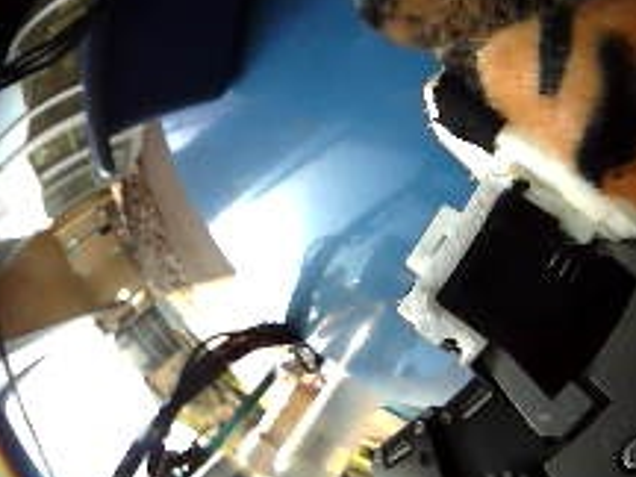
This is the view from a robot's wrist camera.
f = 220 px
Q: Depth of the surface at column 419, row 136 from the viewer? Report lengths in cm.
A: It's about 8.3 centimetres away.
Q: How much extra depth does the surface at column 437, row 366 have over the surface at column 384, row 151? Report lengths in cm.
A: About 5.8 centimetres further away.
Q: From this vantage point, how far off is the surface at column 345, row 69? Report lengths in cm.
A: It's about 8.7 centimetres away.
